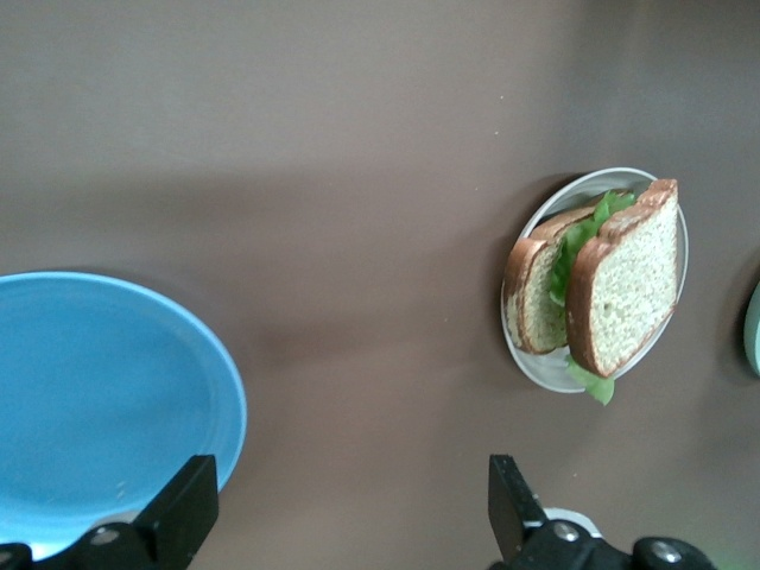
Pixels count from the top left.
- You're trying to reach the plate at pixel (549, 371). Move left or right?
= right
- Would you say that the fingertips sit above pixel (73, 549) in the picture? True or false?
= true
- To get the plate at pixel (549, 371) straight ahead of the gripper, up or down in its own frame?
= down
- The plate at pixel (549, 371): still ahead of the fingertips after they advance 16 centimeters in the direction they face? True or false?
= true
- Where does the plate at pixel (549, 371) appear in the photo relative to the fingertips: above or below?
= above
